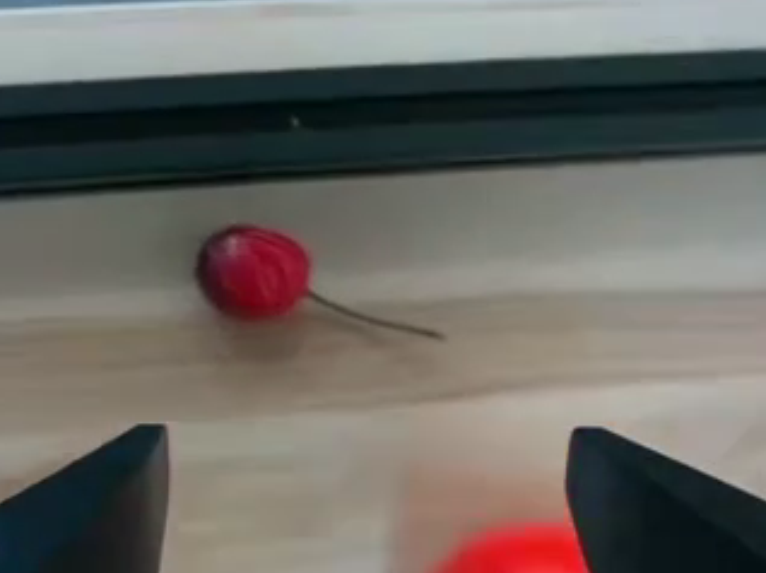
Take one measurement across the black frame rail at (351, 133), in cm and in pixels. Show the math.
True size ≈ 2.0 cm
Edge pixels: (348, 71), (354, 172)
Size in pixels = sqrt((354 - 348)^2 + (172 - 71)^2) = 101 px
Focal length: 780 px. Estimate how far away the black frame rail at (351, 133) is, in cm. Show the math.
Distance = focal length * true size / size in pixels = 780 * 2.0 / 101 = 15.4 cm
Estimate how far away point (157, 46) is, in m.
0.174
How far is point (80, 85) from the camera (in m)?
0.156
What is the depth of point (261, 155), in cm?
16.1
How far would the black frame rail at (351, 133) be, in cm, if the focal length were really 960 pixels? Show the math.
Distance = focal length * true size / size in pixels = 960 * 2.0 / 101 = 19.0 cm
